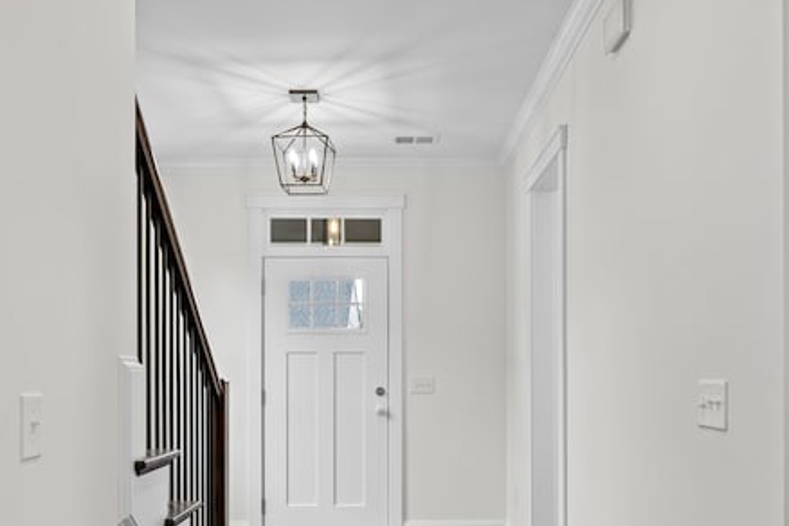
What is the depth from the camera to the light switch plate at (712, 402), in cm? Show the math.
Opposite edges: (712, 379), (712, 430)
Actual size parallel to the image plane ≈ 12.9 cm
Size in the image = 430 - 379 = 51 px
Focal length ≈ 880 px
Distance from the camera = focal length · actual size / size in the image = 880 · 12.9 / 51 = 222.6 cm
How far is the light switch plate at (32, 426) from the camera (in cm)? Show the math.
Opposite edges: (31, 392), (31, 460)
Actual size parallel to the image plane ≈ 12.3 cm
Size in the image = 460 - 392 = 68 px
Distance from the camera = focal length · actual size / size in the image = 880 · 12.3 / 68 = 159.2 cm
